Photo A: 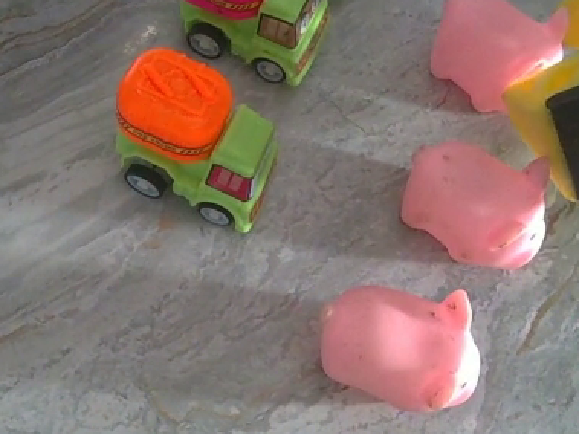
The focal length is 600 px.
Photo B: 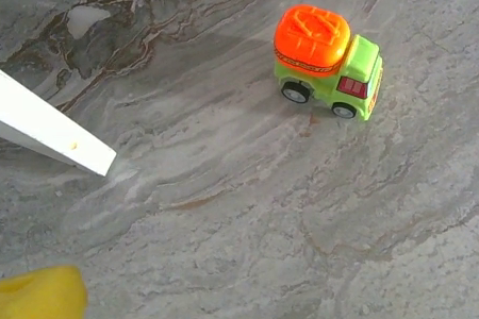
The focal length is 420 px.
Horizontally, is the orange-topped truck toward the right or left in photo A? left
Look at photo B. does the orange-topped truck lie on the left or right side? right
